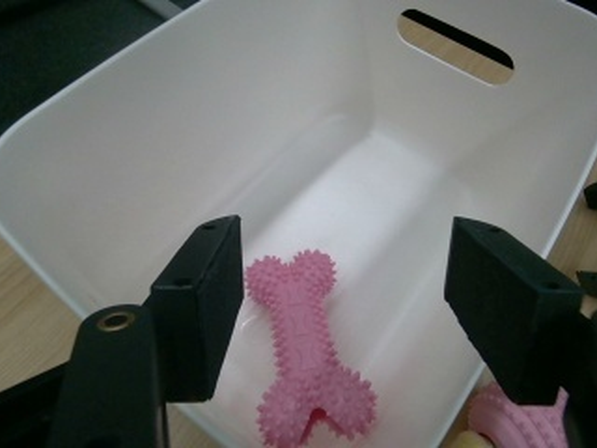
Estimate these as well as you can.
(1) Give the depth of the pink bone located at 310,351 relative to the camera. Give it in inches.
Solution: It's 8.2 in away.
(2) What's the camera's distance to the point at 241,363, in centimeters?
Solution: Close to 25.2 cm.
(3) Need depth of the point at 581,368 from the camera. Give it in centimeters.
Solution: Roughly 6.7 cm from the viewpoint.
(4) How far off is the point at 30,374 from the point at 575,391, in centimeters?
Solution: Just about 28.3 cm.
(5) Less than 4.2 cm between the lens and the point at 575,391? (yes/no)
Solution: no
